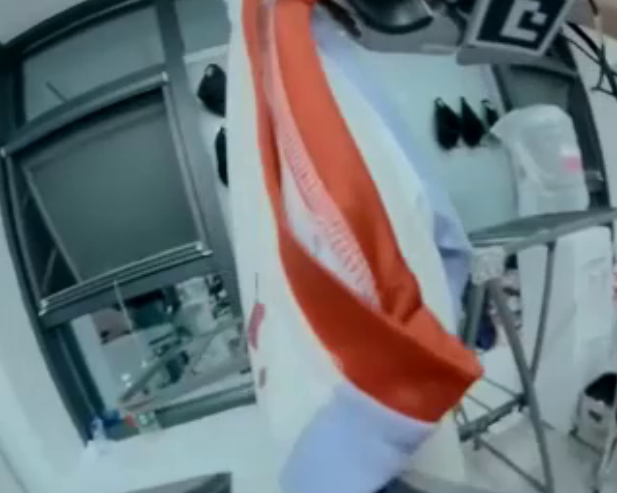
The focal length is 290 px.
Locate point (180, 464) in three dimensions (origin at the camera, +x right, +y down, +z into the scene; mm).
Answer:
(-483, 791, 822)

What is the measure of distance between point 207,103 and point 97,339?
3.980 feet

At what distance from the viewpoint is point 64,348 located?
105.9 cm

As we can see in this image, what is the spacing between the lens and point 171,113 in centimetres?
113.1

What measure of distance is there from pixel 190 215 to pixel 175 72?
2.046 feet

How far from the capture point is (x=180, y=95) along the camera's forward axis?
3.711ft

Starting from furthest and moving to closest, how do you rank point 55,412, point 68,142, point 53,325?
point 68,142
point 53,325
point 55,412

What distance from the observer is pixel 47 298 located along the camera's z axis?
991 millimetres

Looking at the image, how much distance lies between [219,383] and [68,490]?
83.0 centimetres

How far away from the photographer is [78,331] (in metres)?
1.18

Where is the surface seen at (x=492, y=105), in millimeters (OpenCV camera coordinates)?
(999, -830, 1502)

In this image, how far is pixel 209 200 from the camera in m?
1.12

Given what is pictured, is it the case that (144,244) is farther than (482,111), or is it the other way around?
(482,111)

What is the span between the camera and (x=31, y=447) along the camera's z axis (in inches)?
26.46

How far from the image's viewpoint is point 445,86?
1.48m

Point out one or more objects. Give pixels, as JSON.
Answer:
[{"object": "garment", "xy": [325, 188]}]

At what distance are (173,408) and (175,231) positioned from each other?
2.762 feet

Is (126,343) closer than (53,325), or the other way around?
(53,325)
